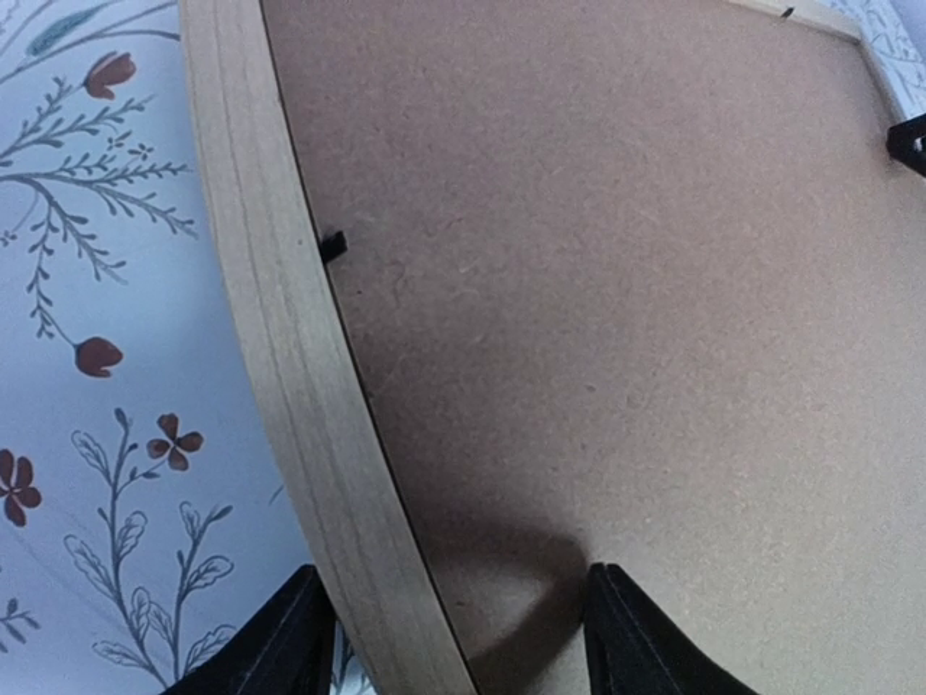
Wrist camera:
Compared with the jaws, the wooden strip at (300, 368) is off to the left.
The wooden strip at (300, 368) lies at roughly seventy-eight millimetres from the camera.
